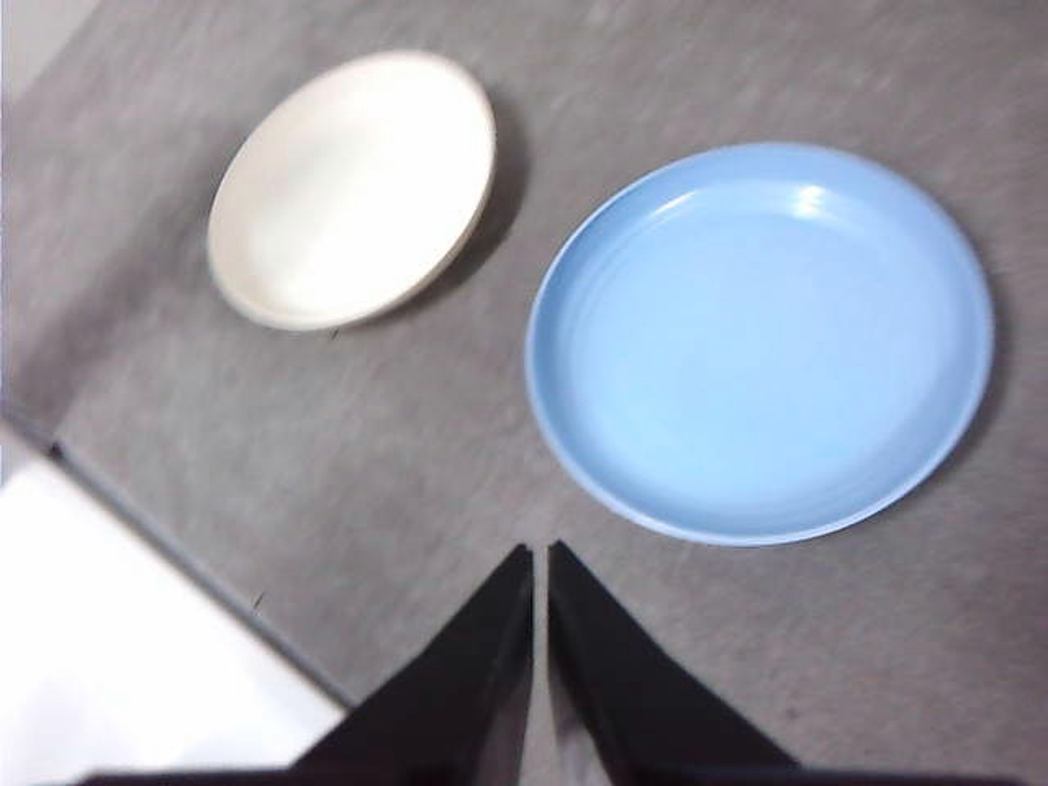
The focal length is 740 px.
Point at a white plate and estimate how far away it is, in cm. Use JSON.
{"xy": [352, 187], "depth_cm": 48.3}
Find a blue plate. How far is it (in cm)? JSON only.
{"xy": [762, 343], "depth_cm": 35.1}
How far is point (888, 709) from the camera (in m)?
0.282
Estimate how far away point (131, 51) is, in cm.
64.5
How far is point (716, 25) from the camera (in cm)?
44.0
